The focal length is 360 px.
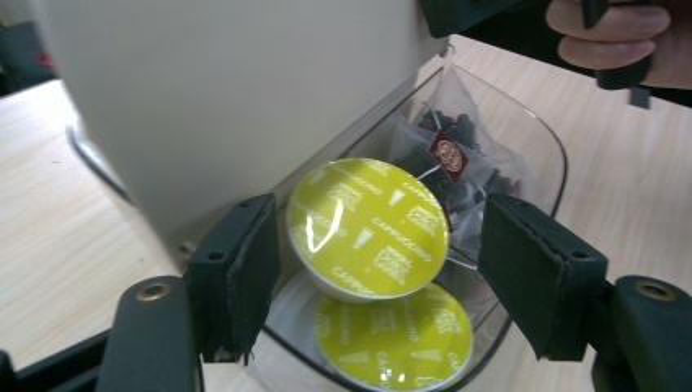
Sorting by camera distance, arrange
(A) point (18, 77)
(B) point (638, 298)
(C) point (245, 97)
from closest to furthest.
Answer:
(B) point (638, 298)
(C) point (245, 97)
(A) point (18, 77)

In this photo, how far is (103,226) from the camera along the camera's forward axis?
252mm

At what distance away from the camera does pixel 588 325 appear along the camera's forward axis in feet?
0.22

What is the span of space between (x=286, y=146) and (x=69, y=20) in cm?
6.6

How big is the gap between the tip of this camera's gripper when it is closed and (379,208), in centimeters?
1.2

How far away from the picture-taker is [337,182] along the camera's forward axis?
0.431 ft

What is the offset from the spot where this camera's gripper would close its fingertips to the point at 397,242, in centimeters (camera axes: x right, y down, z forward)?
(0.7, 0.8, 0.3)

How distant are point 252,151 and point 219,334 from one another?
58 mm

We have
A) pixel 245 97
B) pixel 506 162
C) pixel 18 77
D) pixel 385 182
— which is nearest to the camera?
pixel 245 97

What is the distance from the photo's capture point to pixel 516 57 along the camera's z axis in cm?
45.4

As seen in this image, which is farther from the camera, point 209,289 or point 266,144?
point 266,144

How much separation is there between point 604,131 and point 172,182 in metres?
0.41

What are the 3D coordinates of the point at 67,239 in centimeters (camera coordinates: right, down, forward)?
(-19.3, 3.0, 24.4)

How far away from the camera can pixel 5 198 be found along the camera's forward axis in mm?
265

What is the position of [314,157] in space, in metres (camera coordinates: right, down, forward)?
(-0.013, -0.015, 0.139)

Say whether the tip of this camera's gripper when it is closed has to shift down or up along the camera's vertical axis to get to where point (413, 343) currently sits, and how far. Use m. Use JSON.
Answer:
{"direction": "down", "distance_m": 0.041}

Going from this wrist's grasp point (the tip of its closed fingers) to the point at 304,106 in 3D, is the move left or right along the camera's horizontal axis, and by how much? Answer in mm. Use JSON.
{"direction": "left", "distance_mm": 24}

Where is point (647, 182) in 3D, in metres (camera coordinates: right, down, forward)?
(0.264, -0.012, 0.309)

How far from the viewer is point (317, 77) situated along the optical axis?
121mm

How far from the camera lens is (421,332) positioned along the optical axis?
120 mm

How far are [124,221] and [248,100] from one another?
0.21 meters

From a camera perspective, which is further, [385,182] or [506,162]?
[506,162]

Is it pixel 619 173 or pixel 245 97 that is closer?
pixel 245 97

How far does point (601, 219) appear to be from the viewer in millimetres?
277

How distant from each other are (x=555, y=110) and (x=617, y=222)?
152 mm

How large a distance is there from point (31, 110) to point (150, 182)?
371mm

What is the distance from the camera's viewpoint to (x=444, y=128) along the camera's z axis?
7.20 inches
